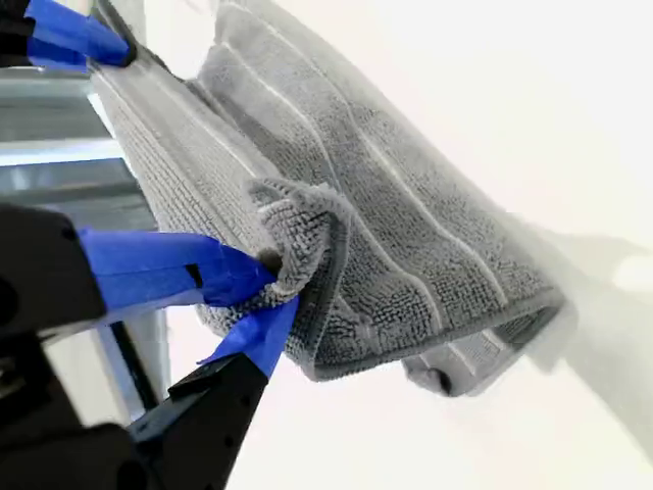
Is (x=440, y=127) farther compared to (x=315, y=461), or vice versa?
(x=315, y=461)

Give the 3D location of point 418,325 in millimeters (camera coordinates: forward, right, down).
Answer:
(162, 31, 28)

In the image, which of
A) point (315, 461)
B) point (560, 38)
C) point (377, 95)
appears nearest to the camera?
point (560, 38)

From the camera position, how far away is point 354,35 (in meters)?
0.24

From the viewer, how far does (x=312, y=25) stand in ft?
0.86

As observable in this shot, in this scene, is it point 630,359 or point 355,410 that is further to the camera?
point 355,410

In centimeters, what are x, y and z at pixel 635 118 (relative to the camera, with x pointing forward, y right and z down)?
(15.2, 10.0, -4.1)

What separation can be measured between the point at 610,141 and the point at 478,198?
0.06 metres

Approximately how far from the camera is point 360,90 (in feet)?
0.77

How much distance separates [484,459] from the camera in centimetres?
22.4

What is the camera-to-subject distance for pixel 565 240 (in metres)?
0.18

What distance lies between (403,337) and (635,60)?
0.12 m

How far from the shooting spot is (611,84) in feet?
0.51

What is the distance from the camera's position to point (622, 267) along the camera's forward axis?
0.538 feet

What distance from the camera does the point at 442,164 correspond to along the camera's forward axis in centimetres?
20.8

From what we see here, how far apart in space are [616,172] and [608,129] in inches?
0.59

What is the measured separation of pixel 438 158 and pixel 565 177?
55 millimetres

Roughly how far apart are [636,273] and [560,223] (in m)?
0.03

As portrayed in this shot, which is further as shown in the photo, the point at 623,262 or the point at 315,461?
the point at 315,461

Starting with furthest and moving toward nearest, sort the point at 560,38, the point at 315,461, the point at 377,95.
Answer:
the point at 315,461, the point at 377,95, the point at 560,38

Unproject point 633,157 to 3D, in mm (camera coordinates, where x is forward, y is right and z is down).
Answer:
(154, 101, -29)

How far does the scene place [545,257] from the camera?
0.610ft
